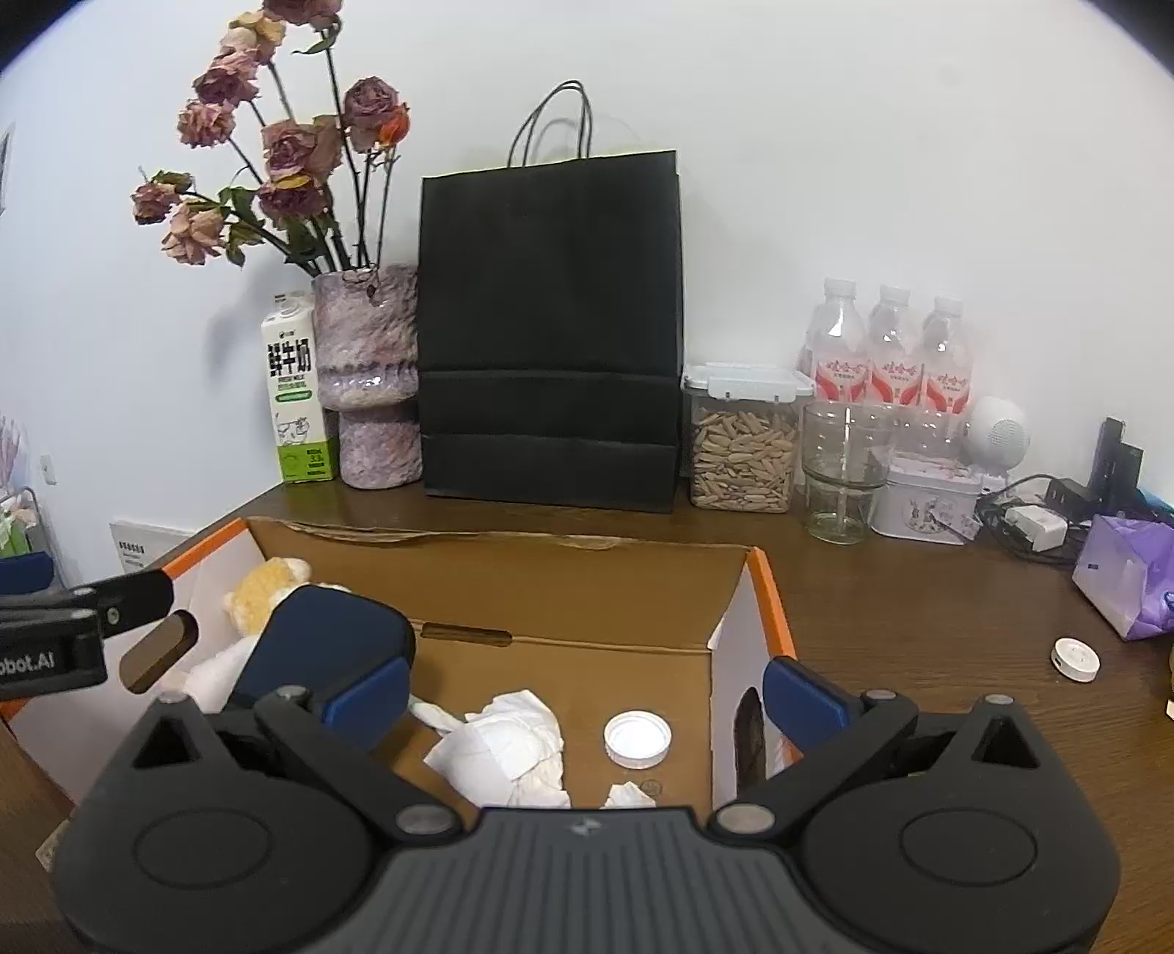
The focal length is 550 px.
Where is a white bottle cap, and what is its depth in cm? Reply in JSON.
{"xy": [637, 738], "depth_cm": 23.6}
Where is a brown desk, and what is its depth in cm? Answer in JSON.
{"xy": [918, 610], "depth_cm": 34.1}
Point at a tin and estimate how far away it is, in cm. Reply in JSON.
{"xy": [929, 507], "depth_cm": 43.1}
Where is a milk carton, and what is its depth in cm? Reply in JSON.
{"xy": [294, 390], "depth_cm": 56.3}
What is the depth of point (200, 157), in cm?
54.2
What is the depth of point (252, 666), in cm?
20.1
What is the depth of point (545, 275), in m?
0.450
